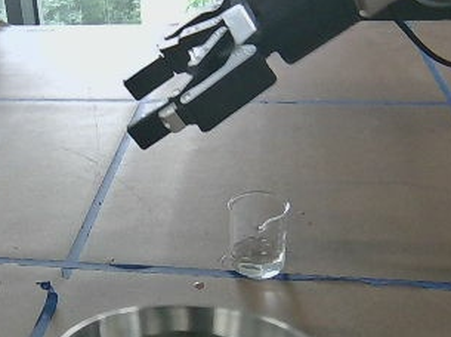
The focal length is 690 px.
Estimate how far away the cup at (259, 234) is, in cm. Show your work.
Actual size ≈ 4.5 cm
Edge pixels: (229, 233), (284, 236)
Size in the image = sqrt((284 - 229)^2 + (236 - 233)^2) = 55 px
Distance from the camera = focal length * actual size / size in the image = 690 * 4.5 / 55 = 56.5 cm
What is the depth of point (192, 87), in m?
0.463
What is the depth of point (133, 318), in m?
0.256
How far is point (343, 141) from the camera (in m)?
0.798
